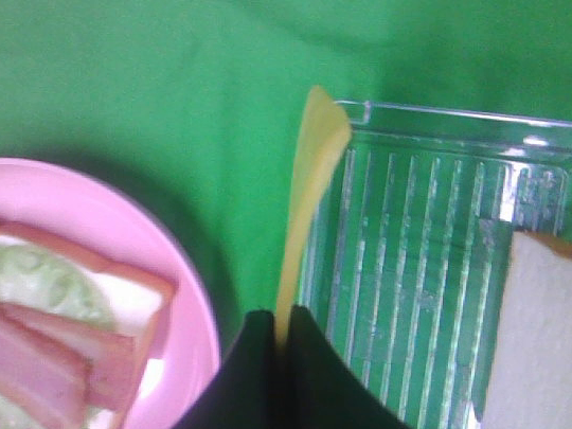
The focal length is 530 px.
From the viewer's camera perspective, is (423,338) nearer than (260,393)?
No

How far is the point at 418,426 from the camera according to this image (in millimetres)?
306

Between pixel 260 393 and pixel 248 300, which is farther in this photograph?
pixel 248 300

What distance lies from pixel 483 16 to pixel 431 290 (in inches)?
5.86

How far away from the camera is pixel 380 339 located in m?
0.303

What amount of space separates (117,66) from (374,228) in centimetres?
17.4

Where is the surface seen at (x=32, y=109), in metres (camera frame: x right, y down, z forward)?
(-0.149, -0.062, 0.307)

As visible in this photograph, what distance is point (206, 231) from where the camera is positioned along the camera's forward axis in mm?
306

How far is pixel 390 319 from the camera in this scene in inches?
11.86

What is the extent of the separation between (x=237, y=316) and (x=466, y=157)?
156mm

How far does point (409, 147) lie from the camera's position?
292 mm

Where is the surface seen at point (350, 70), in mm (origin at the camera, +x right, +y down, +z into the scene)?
(35, -79, 290)

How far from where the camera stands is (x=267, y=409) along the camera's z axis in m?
0.083

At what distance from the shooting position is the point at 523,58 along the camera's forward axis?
0.928 ft

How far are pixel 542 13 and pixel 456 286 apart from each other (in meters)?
0.150

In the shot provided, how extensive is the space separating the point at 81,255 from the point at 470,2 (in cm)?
25.1

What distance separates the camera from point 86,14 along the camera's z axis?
0.300 m

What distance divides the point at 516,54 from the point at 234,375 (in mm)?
259

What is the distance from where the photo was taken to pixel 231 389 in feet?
0.275

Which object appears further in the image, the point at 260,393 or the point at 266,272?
the point at 266,272

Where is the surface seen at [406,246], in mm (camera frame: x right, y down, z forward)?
(67, 18, 297)
